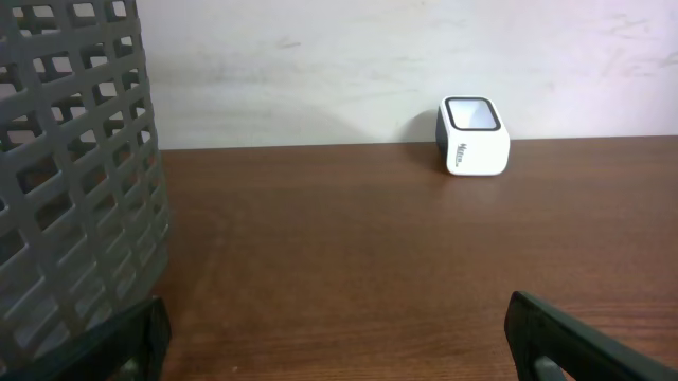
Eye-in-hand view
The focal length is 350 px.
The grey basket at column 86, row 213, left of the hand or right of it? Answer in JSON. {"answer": "left"}
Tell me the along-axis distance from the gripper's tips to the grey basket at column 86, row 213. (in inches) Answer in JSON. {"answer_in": 4.7}
